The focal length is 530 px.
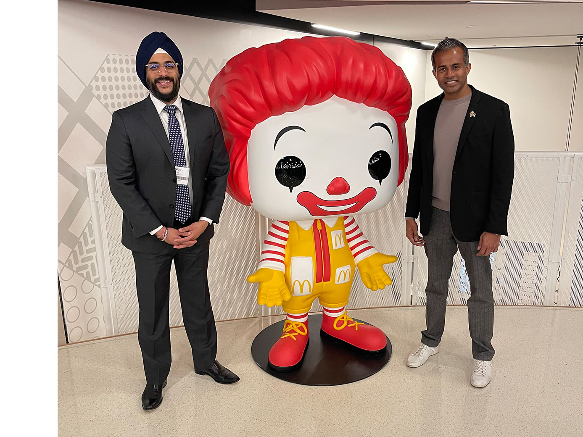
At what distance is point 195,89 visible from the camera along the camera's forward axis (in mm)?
3167

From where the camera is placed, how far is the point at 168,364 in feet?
8.31

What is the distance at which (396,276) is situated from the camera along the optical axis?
3677 mm

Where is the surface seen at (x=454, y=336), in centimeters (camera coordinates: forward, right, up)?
(318, 100, -72)

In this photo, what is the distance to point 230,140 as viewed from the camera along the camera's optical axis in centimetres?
256

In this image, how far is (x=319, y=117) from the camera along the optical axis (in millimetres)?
2426

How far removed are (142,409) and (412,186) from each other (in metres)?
1.72

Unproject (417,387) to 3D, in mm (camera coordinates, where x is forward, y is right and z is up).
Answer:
(2609, 631, -850)

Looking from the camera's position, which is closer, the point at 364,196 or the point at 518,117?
the point at 364,196

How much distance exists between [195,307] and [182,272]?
19 centimetres

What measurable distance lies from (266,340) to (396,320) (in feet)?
2.94

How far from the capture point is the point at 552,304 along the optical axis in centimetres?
358

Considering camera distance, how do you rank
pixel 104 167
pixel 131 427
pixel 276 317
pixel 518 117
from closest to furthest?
1. pixel 131 427
2. pixel 104 167
3. pixel 276 317
4. pixel 518 117

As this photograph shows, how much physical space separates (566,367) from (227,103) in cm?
225

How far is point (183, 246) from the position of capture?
7.77ft

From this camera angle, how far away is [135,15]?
2897 millimetres

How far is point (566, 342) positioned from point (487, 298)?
0.88 meters

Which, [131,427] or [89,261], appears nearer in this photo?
[131,427]

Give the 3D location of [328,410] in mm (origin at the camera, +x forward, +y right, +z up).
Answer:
(2442, 170, -893)

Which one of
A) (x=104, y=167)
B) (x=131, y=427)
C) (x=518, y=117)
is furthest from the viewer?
(x=518, y=117)

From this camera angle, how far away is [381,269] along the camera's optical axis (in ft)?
9.24

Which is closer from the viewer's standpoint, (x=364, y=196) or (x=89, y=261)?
(x=364, y=196)

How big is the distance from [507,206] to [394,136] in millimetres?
641
